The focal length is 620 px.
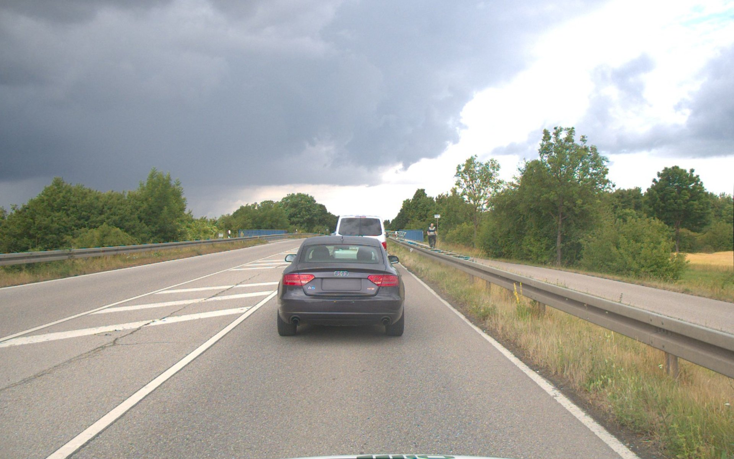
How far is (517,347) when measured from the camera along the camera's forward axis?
8061 mm

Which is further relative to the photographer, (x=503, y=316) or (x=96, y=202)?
(x=96, y=202)

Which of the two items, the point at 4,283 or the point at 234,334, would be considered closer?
the point at 234,334

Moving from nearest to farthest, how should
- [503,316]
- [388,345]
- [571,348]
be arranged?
1. [571,348]
2. [388,345]
3. [503,316]

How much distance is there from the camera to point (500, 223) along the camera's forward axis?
33950mm

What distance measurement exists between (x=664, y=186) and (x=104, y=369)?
69.3 m

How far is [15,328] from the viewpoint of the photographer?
9.30 m

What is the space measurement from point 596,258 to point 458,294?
12.9 meters

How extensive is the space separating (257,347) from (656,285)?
44.4 ft

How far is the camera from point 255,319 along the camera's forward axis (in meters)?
10.5

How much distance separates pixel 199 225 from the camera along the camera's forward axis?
165 ft

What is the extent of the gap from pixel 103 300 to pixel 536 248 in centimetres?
2153

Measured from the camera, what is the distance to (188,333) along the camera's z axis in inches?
355

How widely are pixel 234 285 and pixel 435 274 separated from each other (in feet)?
20.2

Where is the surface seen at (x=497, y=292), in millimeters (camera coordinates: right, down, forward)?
(2470, 1262, 12278)

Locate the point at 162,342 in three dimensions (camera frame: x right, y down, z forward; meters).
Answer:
(-2.78, 1.47, 8.14)

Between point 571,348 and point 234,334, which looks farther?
point 234,334

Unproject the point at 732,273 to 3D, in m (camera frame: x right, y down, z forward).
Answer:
(8.55, 1.07, 14.67)

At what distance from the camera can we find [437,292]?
50.7ft

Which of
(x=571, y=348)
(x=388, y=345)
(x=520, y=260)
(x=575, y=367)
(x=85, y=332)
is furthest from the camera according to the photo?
(x=520, y=260)

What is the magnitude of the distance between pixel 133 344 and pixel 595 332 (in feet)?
20.8

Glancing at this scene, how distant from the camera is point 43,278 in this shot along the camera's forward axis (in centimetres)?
1753

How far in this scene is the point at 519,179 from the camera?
31.9m
